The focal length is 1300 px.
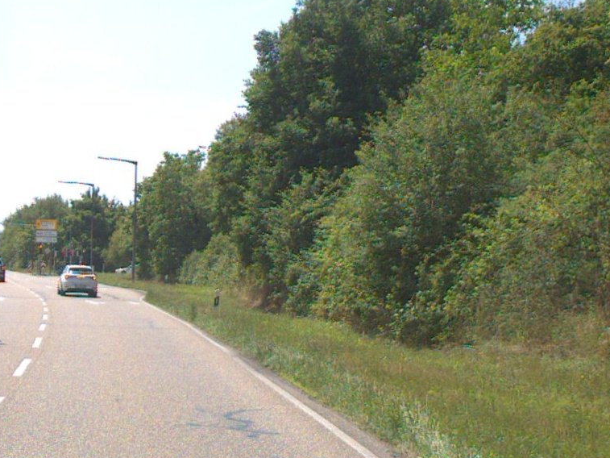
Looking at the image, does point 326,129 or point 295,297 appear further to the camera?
point 326,129

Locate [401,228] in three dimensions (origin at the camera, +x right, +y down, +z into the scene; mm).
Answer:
(2113, 6, 29376)

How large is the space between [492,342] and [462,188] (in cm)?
502

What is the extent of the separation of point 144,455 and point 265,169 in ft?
133

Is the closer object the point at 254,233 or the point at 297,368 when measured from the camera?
the point at 297,368

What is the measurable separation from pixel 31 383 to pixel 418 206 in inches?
558

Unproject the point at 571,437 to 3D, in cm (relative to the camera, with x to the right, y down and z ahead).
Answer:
(251, 189, 1270)

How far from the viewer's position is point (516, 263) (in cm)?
2528

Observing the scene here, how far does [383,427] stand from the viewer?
40.8 feet

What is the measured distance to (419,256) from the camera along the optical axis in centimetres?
2940

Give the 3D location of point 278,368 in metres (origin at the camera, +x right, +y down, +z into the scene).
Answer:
(-0.42, 2.09, 20.45)

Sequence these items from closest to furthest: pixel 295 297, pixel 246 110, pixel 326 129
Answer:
pixel 295 297 < pixel 326 129 < pixel 246 110

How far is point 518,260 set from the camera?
26290 mm

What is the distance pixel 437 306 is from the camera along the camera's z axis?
2854 cm

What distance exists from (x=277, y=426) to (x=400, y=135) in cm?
1791

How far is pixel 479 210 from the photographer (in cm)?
3021

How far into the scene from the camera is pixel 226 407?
49.0ft

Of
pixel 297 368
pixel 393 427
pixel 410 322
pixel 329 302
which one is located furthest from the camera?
pixel 329 302

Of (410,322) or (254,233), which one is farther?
(254,233)

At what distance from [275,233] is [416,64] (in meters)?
10.6

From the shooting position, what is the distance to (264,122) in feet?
177

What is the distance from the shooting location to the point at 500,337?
25848 mm

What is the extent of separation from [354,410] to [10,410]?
3.76 meters
